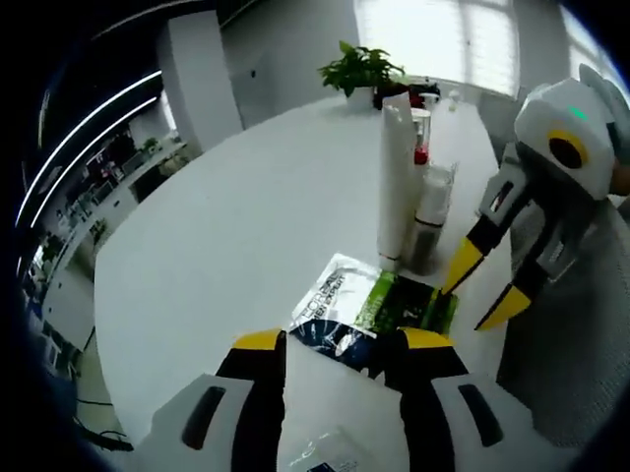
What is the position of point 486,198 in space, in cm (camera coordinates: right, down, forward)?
(11.2, -3.3, 12.2)

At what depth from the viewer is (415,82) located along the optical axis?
1.143 m

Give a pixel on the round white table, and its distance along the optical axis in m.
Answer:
[226,236], 0.331 m

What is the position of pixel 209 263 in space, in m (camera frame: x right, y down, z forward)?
(-0.204, 0.033, 0.293)

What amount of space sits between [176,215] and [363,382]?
0.552 meters

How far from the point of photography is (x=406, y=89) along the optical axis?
2.558 feet

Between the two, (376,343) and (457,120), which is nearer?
(376,343)

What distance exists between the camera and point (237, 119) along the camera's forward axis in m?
2.238

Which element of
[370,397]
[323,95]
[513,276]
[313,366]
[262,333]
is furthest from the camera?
[323,95]

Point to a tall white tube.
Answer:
[396, 177]

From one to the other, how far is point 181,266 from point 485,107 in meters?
1.902

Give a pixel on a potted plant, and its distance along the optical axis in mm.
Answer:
(361,67), 694 mm

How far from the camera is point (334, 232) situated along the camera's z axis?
0.300 m

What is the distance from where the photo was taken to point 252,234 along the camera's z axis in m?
0.323

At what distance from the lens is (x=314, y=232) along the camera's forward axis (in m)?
0.306

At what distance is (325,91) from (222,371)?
269.4cm

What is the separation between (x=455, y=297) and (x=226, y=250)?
0.331 meters

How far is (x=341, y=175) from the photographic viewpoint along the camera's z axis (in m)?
0.413

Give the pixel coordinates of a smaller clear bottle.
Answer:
(427, 216)

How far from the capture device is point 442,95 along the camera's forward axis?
4.098ft

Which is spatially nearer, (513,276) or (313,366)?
(313,366)
